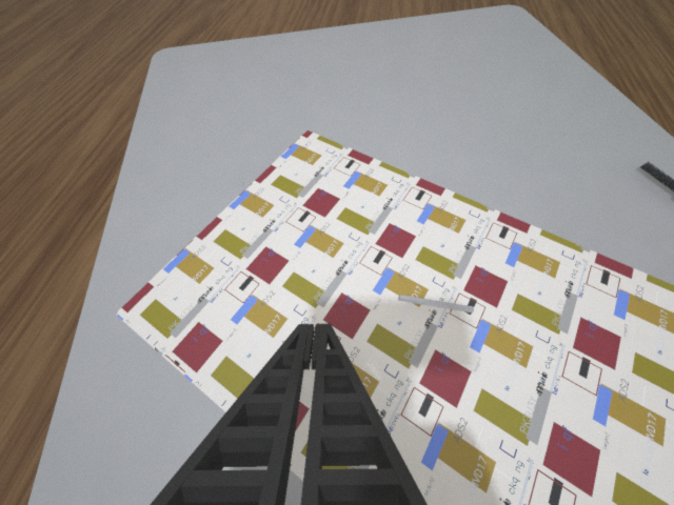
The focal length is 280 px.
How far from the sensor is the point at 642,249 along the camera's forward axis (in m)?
0.176

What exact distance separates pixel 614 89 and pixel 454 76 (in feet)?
0.467

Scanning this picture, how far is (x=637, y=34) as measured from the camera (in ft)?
0.991

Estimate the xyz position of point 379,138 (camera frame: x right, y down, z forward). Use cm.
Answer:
(3.6, -9.6, 23.5)

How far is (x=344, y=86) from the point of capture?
10.72 inches

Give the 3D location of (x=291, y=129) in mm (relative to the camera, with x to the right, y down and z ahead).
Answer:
(-40, -107, 244)

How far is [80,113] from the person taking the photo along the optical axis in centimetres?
26.7

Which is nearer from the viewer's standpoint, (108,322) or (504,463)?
(504,463)

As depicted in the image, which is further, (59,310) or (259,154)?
(259,154)

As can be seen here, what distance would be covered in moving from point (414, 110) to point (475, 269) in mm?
173

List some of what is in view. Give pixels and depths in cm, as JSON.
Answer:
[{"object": "book", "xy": [436, 377], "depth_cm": 12.0}, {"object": "bolt", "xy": [658, 175], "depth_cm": 19.7}]

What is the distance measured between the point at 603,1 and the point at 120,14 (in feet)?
2.021

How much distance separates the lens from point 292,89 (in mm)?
273

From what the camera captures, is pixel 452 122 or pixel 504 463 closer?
pixel 504 463

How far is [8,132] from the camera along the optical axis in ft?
0.842

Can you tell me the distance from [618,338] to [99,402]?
0.253 meters

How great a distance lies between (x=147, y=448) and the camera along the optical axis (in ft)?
0.438

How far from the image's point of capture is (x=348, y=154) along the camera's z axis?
0.620ft
